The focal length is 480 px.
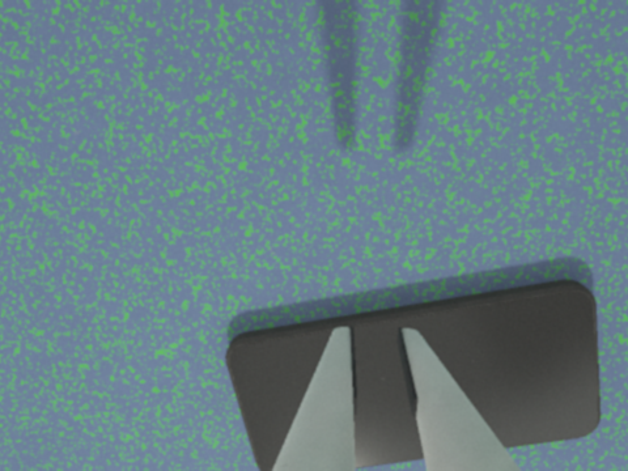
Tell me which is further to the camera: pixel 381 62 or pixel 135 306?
pixel 135 306

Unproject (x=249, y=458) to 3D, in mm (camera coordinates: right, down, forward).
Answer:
(-28, 98, 211)

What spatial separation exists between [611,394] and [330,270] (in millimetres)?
126

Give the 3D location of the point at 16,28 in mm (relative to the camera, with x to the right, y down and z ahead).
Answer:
(-100, -70, 163)

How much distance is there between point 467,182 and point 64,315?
0.542 feet

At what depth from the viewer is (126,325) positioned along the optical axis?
19.5cm

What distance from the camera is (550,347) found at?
178 millimetres

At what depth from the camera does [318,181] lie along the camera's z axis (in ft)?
0.567

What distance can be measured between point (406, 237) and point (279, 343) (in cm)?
6.3

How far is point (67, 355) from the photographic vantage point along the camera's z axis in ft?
0.659

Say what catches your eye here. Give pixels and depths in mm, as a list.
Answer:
- phone (476, 338): 178 mm

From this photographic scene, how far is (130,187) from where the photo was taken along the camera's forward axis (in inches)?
7.00

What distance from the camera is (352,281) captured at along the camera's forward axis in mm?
184

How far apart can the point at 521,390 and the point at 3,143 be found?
0.702ft

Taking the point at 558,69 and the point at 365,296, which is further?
the point at 365,296

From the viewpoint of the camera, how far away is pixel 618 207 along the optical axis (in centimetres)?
16.9

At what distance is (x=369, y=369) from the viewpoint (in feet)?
0.608
